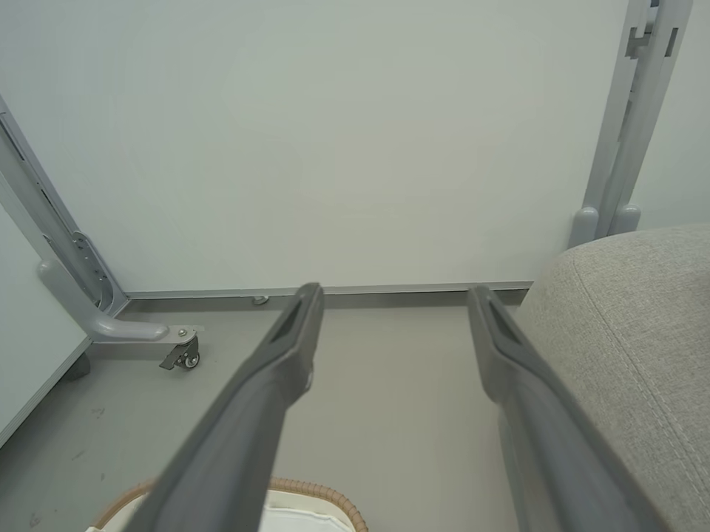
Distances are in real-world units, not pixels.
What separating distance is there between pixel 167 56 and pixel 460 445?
708 millimetres

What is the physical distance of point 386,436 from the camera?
0.553 m

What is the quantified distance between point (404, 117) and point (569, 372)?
1.352ft

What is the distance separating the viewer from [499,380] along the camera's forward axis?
8.0 cm

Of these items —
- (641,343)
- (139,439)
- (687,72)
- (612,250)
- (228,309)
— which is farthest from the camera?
(228,309)

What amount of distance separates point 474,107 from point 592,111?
17.2 centimetres

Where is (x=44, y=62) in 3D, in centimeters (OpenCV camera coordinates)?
(-46.9, -30.8, 55.3)

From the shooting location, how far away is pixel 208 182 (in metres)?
0.641

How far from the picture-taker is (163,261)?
0.758 meters

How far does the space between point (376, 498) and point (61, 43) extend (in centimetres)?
78.8

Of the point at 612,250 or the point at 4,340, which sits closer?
the point at 612,250

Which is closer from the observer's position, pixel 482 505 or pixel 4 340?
pixel 482 505

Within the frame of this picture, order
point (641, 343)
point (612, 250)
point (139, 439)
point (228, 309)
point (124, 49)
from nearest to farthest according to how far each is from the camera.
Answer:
point (641, 343) < point (612, 250) < point (124, 49) < point (139, 439) < point (228, 309)

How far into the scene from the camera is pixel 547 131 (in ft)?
1.696

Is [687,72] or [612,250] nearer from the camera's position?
[612,250]

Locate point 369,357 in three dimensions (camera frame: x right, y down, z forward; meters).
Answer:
(0.029, 0.173, 0.683)

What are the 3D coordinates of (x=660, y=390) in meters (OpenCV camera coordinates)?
(0.196, 0.080, 0.213)

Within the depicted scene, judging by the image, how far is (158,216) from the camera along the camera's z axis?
27.30 inches

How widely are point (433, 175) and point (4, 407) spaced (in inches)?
29.81

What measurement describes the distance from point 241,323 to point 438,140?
22.14 inches

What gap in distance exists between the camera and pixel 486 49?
47.0 cm

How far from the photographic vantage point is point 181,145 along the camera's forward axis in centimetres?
60.7

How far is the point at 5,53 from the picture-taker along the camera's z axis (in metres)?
0.550
